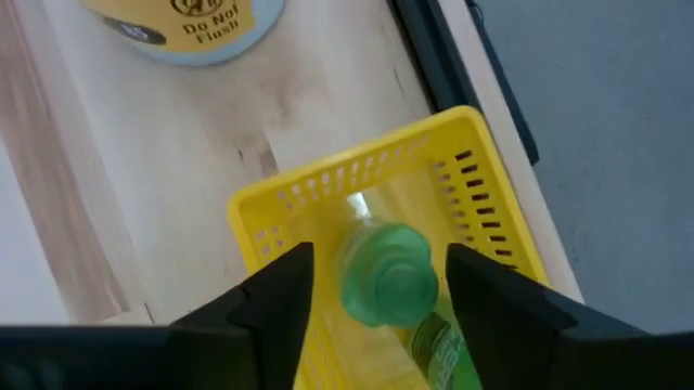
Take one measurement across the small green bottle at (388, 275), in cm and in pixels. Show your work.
Physical size: about 3.2 cm
Opposite edges: (388, 223), (388, 324)
Apparent size = 324 - 223 = 101 px
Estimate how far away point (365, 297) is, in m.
0.103
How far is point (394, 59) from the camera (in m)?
0.207
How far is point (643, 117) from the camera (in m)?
1.125
